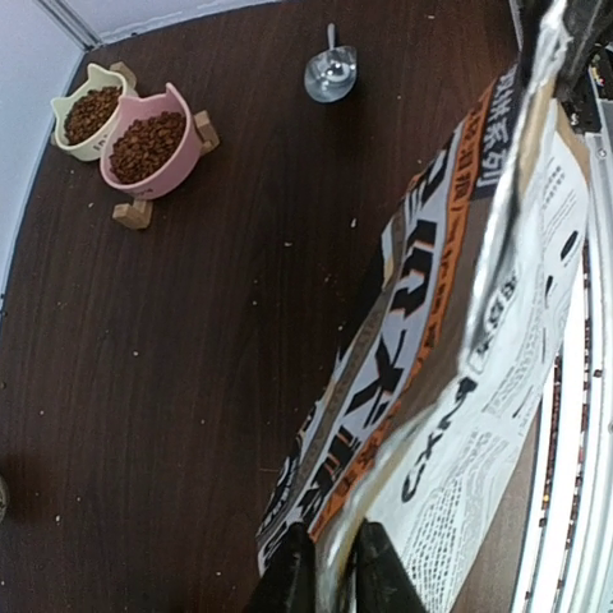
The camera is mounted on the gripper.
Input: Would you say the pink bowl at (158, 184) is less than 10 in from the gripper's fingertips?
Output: No
